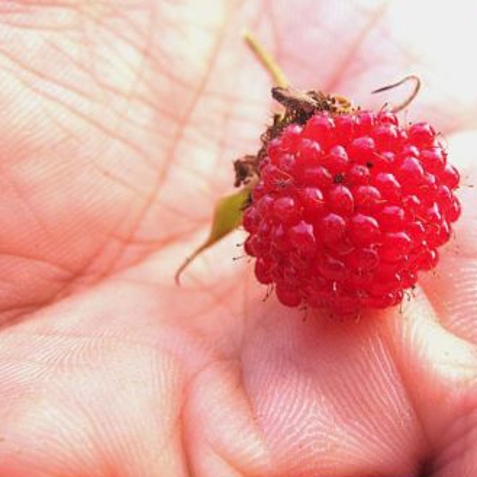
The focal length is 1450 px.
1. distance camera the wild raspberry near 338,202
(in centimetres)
12 cm
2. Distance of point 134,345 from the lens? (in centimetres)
12 cm
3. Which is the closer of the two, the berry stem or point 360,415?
point 360,415
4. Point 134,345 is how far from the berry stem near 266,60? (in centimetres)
3 cm
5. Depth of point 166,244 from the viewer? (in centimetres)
14 cm
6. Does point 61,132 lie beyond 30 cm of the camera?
no
